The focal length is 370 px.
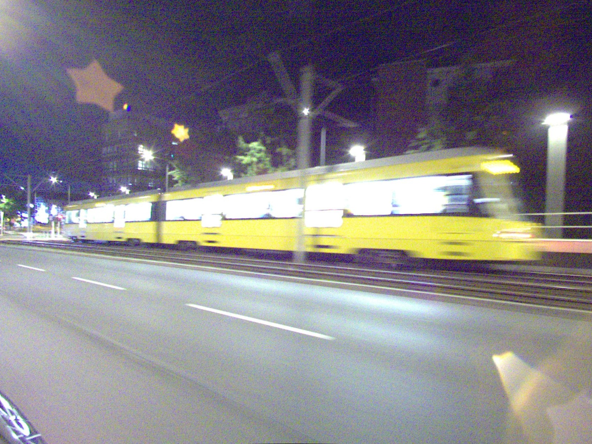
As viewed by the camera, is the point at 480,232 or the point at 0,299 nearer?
the point at 0,299

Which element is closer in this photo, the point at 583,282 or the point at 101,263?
the point at 583,282

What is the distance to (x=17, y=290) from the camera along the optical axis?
8.91m

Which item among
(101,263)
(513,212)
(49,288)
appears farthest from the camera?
(101,263)

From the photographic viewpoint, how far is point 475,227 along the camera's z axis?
10.4 metres

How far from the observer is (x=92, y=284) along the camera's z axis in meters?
9.64

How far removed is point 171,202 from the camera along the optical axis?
21627 mm

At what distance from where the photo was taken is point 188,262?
48.4 feet

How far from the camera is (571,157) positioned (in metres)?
26.8

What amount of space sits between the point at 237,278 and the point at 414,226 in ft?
18.7

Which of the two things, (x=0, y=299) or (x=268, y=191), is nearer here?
(x=0, y=299)

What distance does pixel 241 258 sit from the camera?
18034mm

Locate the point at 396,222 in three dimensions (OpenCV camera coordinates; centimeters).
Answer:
(325, 3, 1201)

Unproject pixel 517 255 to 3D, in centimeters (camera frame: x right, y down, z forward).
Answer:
(591, 88, 988)

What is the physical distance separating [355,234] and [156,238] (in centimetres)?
1436

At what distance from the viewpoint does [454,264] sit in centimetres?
1197

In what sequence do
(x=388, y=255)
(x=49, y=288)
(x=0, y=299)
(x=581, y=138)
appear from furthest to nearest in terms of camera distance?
1. (x=581, y=138)
2. (x=388, y=255)
3. (x=49, y=288)
4. (x=0, y=299)

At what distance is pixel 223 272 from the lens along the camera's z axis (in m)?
11.2

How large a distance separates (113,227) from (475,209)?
2432 centimetres

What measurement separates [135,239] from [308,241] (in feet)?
49.2

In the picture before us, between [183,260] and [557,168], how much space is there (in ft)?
51.5

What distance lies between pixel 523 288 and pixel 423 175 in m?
4.44

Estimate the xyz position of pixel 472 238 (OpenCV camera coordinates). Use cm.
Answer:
(502, 46, 1048)
